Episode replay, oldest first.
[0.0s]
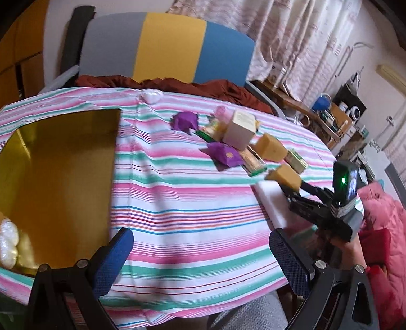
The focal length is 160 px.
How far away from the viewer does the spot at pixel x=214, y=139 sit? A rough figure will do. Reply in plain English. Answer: The camera is 34 centimetres from the spot at pixel x=214, y=139.
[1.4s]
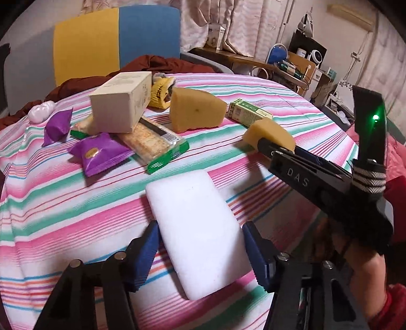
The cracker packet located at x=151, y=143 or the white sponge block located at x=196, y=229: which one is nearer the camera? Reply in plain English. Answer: Pretty sure it's the white sponge block.
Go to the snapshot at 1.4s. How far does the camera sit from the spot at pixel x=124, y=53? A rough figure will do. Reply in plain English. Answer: Approximately 66 centimetres.
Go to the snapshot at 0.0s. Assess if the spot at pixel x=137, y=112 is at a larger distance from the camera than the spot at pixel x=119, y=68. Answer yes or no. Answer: No.
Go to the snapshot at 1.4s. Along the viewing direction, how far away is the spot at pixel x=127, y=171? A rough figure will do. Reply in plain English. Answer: Maybe 16 centimetres.
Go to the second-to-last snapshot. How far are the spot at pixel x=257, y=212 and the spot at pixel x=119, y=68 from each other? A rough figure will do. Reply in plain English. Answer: It's about 102 centimetres.
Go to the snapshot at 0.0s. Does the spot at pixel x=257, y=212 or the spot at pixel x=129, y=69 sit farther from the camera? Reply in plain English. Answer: The spot at pixel x=129, y=69 sits farther back.
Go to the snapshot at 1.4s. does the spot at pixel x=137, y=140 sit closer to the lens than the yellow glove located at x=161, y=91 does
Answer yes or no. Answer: Yes.
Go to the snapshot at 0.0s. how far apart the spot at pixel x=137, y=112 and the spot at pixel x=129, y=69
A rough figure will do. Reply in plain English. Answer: I get 69 centimetres.
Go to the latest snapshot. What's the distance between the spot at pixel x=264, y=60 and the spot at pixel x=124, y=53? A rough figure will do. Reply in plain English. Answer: Estimated: 138 centimetres.
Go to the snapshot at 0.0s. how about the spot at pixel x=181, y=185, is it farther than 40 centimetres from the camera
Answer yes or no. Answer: No.
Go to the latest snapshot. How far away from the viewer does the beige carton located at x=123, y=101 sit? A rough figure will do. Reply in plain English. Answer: Close to 14 centimetres.
